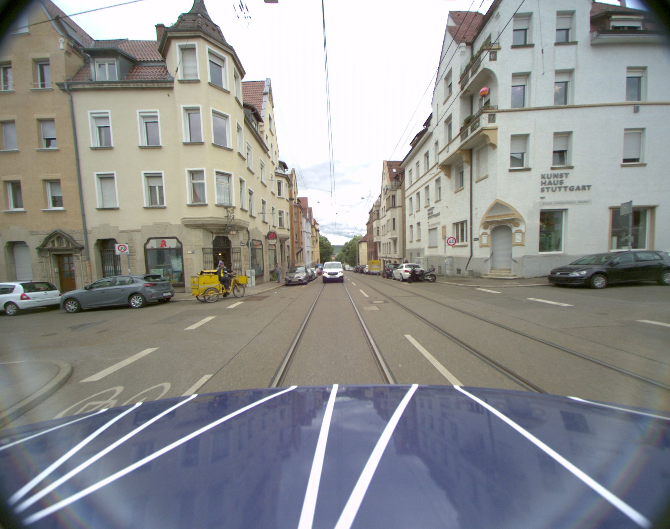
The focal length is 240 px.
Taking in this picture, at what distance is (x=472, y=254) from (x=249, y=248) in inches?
588

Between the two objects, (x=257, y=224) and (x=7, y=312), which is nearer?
(x=7, y=312)

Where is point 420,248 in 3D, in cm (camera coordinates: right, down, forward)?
(886, -193, 2479)

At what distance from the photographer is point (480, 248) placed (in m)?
14.7

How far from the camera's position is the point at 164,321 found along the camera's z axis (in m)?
7.68

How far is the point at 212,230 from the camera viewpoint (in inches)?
517

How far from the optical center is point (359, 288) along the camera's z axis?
15.4 meters

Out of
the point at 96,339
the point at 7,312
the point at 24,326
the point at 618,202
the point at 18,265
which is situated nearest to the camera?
the point at 96,339

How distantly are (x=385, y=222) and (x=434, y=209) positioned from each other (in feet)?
74.8

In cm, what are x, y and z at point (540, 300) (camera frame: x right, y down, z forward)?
(748, 123, 860)

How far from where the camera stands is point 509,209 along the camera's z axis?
12.9m

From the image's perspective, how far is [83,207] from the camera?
12926mm

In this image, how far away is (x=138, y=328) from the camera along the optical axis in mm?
6978

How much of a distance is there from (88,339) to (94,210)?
10804 mm

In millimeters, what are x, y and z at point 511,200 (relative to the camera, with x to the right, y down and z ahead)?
(9554, -3616, 12837)

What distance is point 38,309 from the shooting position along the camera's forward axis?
10162mm

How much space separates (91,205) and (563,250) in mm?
26318

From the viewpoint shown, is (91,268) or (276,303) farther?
(91,268)

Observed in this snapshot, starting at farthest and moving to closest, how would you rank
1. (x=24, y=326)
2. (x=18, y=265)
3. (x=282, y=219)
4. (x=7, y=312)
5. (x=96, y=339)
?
1. (x=282, y=219)
2. (x=18, y=265)
3. (x=7, y=312)
4. (x=24, y=326)
5. (x=96, y=339)

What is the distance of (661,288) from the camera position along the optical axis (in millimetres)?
9425

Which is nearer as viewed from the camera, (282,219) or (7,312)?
(7,312)

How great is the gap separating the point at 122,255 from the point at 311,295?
34.2 ft

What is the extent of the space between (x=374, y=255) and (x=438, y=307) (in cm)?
4518
